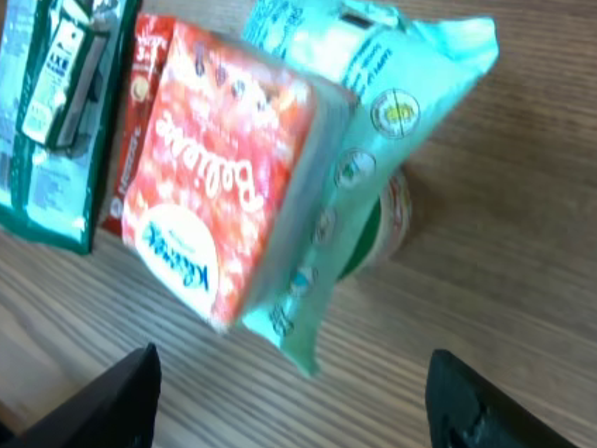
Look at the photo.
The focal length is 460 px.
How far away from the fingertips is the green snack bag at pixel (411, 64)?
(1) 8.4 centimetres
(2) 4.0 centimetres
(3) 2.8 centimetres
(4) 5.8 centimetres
(1)
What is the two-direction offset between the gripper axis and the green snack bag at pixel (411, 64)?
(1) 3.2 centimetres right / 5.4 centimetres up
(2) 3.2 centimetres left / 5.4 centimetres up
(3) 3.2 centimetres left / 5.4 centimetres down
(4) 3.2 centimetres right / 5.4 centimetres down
(1)
